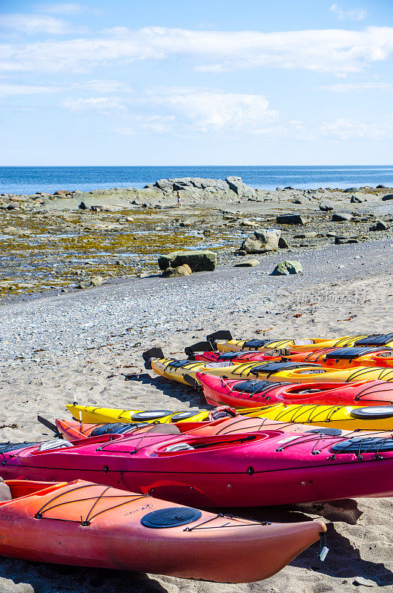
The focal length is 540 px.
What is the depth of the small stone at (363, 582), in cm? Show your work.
Edge pixels: (353, 580), (376, 583)
Physical size ≈ 14.8 cm
Size in the image = √((376 − 353)² + (583 − 580)²) = 23 px
Distance from the camera = focal length × physical size / size in the image = 540 × 14.8 / 23 = 347.5 cm
